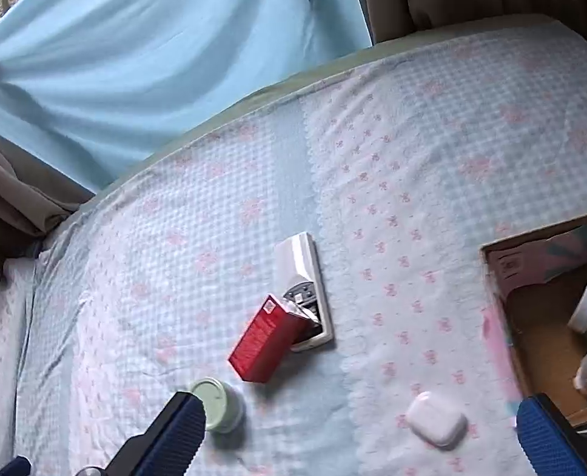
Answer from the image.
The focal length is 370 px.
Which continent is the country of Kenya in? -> Kenya is in Africa.
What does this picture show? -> It shows a few small objects and an open brown box on a pale floral cloth, with dark gripper fingers at the bottom edge.
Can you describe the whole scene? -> A pale cloth with pink floral patterns and bluish bands is spread out, with a red block, a white and black item, a round pale green container and a small white rounded object on it. An open brown box sits at the right, and light blue fabric is at the top left. Dark gripper fingers reach in from the bottom corners.
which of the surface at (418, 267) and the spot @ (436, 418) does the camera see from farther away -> surface at (418, 267)
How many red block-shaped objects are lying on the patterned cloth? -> Just one
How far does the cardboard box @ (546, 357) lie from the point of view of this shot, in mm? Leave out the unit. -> 296
